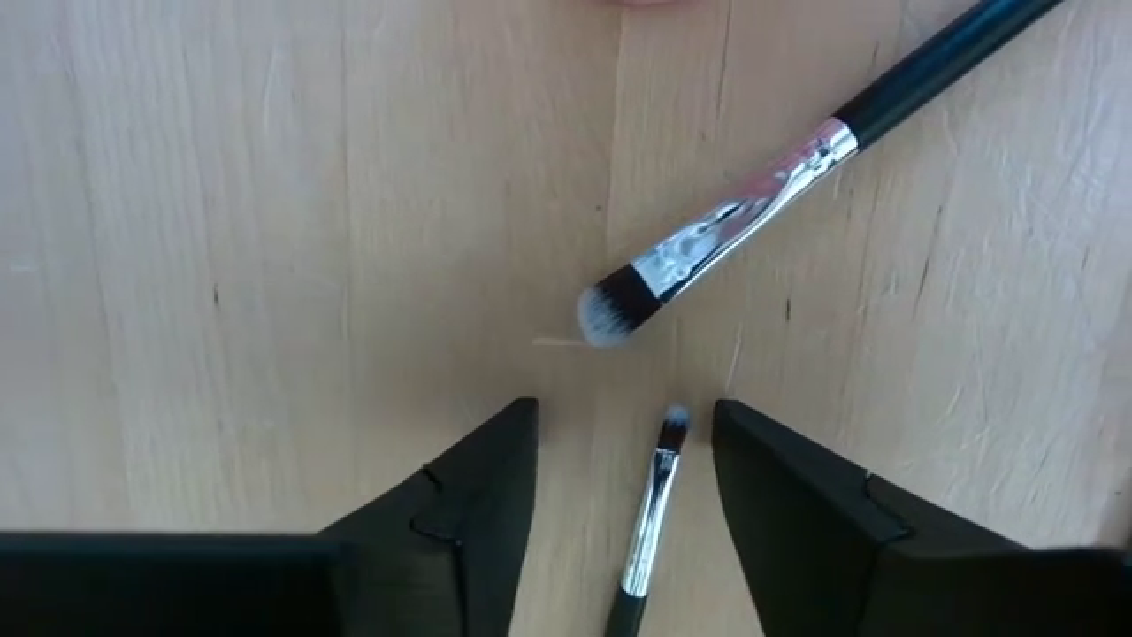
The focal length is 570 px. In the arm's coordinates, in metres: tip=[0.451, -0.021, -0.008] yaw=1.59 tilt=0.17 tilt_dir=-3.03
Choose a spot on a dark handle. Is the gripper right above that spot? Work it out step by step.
Dark handle: pixel (890, 112)
Going straight down, the gripper lands at: (624, 424)
Offset right in the picture: about 0.040 m
Offset up in the picture: about 0.054 m
Picture right, in the arm's axes = (cos(yaw), sin(yaw)) = (cos(1.59), sin(1.59)) = (-0.019, 1.000)
Picture up, in the arm's axes = (-sin(yaw), cos(yaw)) = (-1.000, -0.019)
Move = offset right * picture right + offset up * picture up = 0.040 * (-0.019, 1.000) + 0.054 * (-1.000, -0.019) = (-0.055, 0.039) m
Goal = tip + move = (0.451, -0.021) + (-0.055, 0.039) = (0.396, 0.018) m
Length of the move = sqrt((-0.055)^2 + 0.039^2) = 0.067 m
Lined up (within 0.02 m)? 0.067 >= 0.02, so no
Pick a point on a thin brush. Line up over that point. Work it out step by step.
Thin brush: pixel (619, 303)
Going straight down, the gripper lands at: (624, 424)
Offset right in the picture: about -0.002 m
Offset up in the picture: about 0.025 m
Picture right, in the arm's axes = (cos(yaw), sin(yaw)) = (cos(1.59), sin(1.59)) = (-0.019, 1.000)
Picture up, in the arm's axes = (-sin(yaw), cos(yaw)) = (-1.000, -0.019)
Move = offset right * picture right + offset up * picture up = -0.002 * (-0.019, 1.000) + 0.025 * (-1.000, -0.019) = (-0.025, -0.002) m
Goal = tip + move = (0.451, -0.021) + (-0.025, -0.002) = (0.426, -0.023) m
Length of the move = sqrt((-0.025)^2 + (-0.002)^2) = 0.025 m
Already lined up (within 0.02 m)? 0.025 >= 0.02, so no
